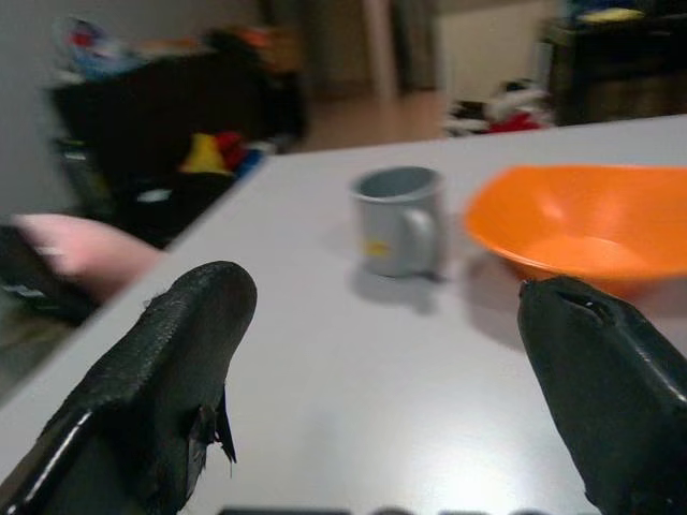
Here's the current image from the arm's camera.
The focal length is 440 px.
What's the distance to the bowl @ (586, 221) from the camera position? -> 39.4 cm
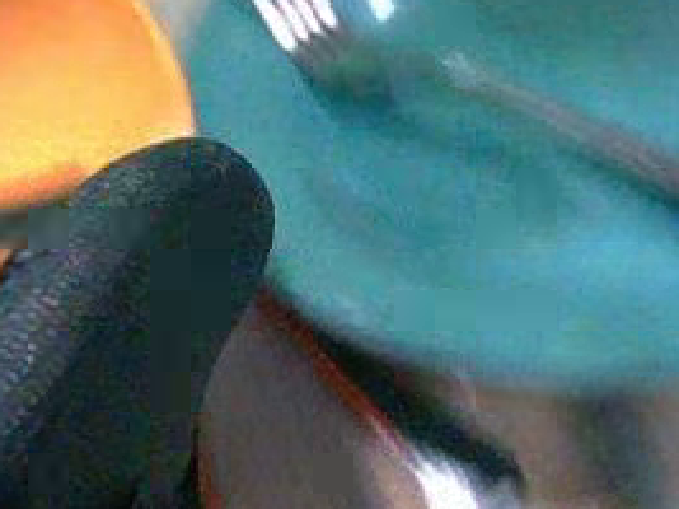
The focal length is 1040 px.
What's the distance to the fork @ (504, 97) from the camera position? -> 27.7 cm
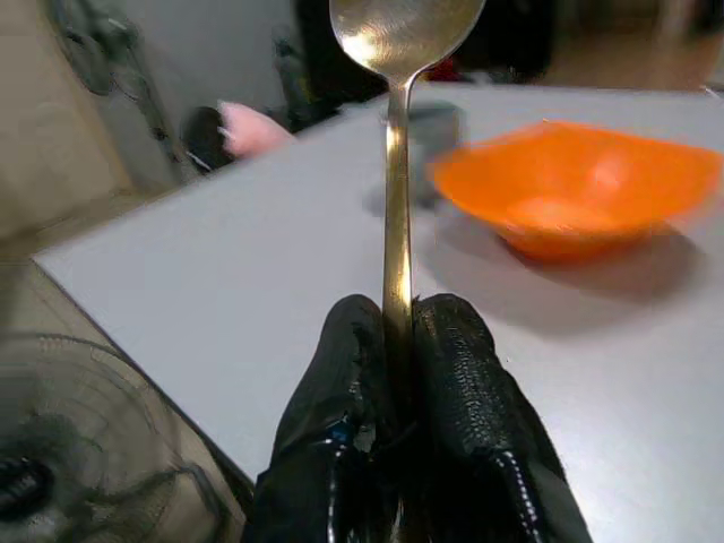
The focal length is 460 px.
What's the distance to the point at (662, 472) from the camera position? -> 19.9 cm
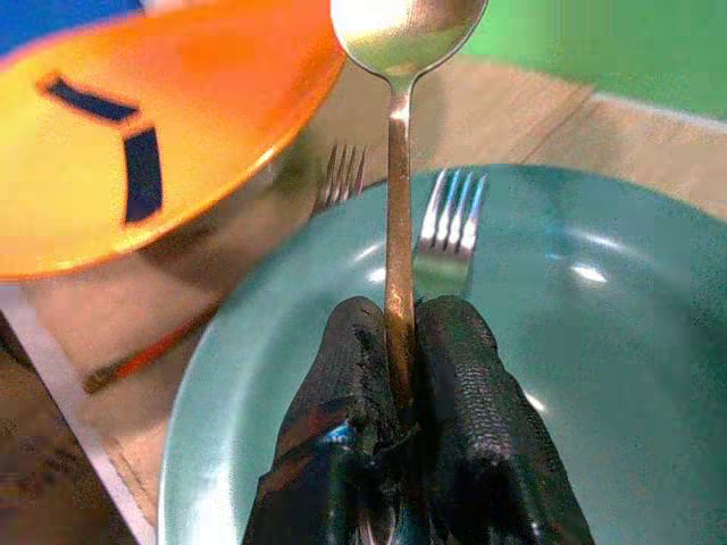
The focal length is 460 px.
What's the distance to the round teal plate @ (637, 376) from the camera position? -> 15.1 cm
